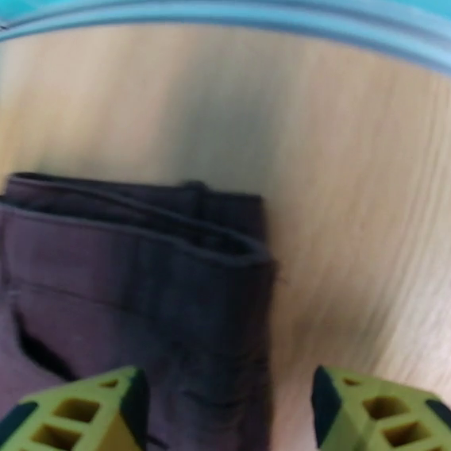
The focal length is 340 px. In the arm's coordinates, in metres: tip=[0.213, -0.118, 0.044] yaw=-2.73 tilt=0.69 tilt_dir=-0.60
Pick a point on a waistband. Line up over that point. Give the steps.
Waistband: at (134, 239)
Going straight down, the gripper lands at: (244, 381)
Offset right in the picture ≈ -0.037 m
Offset up in the picture ≈ 0.043 m
Picture right, in the arm's axes = (cos(yaw), sin(yaw)) = (cos(-2.73), sin(-2.73)) = (-0.916, -0.400)
Picture up, in the arm's axes = (-sin(yaw), cos(yaw)) = (0.400, -0.916)
Move = offset right * picture right + offset up * picture up = -0.037 * (-0.916, -0.400) + 0.043 * (0.400, -0.916) = (0.051, -0.025) m
New position = tip + move = (0.213, -0.118) + (0.051, -0.025) = (0.264, -0.143) m
Length of the move = sqrt(0.051^2 + (-0.025)^2) = 0.057 m
Lined up to begin with (within 0.02 m)? 0.057 >= 0.02, so no
